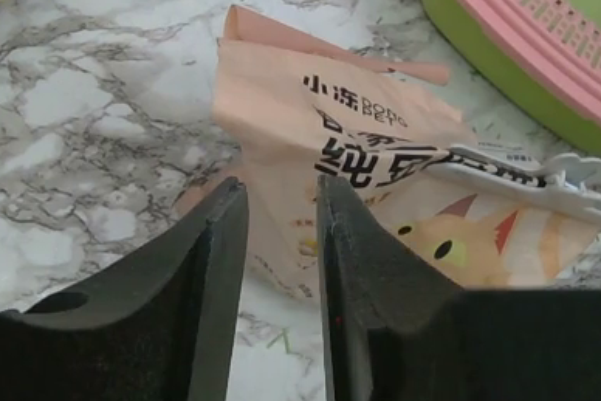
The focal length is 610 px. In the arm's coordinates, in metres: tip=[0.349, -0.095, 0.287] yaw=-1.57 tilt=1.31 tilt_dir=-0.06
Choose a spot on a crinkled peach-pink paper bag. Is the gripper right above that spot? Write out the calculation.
Crinkled peach-pink paper bag: pixel (310, 109)
Spot straight below the gripper: (196, 315)
Offset right in the picture: about 0.032 m
Offset up in the picture: about 0.070 m
Picture right, in the arm's axes = (cos(yaw), sin(yaw)) = (cos(-1.57), sin(-1.57)) = (0.001, -1.000)
Picture up, in the arm's axes = (-sin(yaw), cos(yaw)) = (1.000, 0.001)
Move = offset right * picture right + offset up * picture up = 0.032 * (0.001, -1.000) + 0.070 * (1.000, 0.001) = (0.070, -0.032) m
New position = tip + move = (0.349, -0.095) + (0.070, -0.032) = (0.419, -0.127) m
Distance to move = sqrt(0.070^2 + (-0.032)^2) = 0.077 m
Lined up (within 0.02 m)? 0.077 >= 0.02, so no
